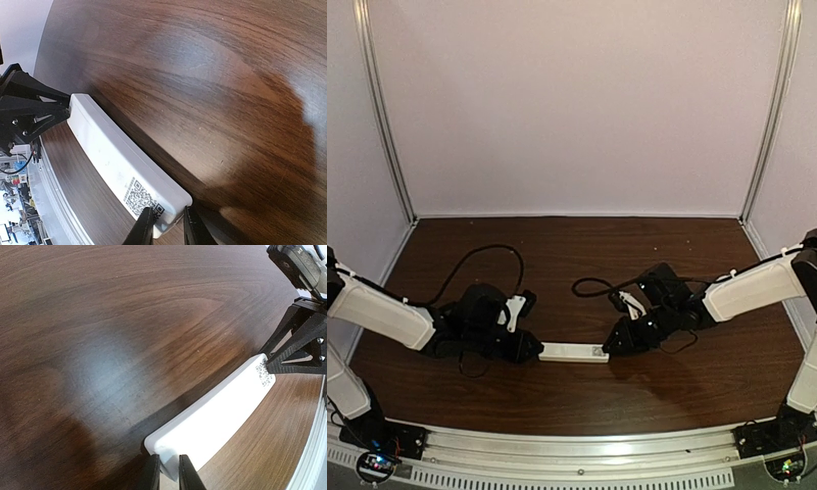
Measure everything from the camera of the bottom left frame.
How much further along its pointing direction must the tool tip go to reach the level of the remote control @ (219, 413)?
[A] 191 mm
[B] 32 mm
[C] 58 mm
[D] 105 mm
B
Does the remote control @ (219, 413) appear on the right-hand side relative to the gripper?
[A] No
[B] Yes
B
